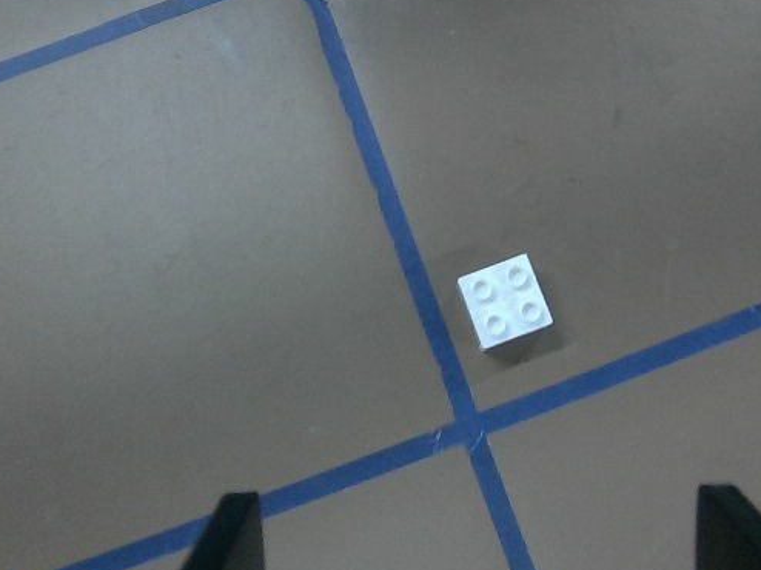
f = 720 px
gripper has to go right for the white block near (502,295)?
Yes
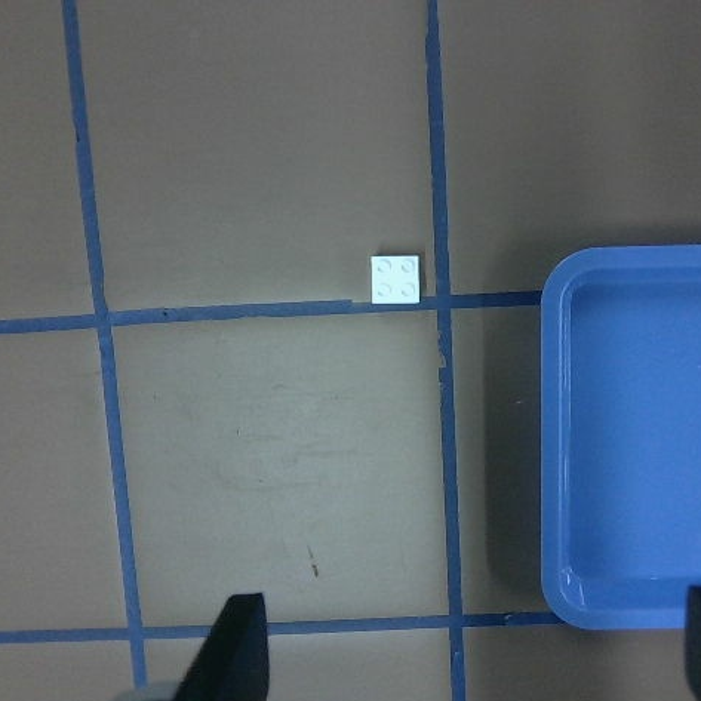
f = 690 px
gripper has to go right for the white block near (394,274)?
No
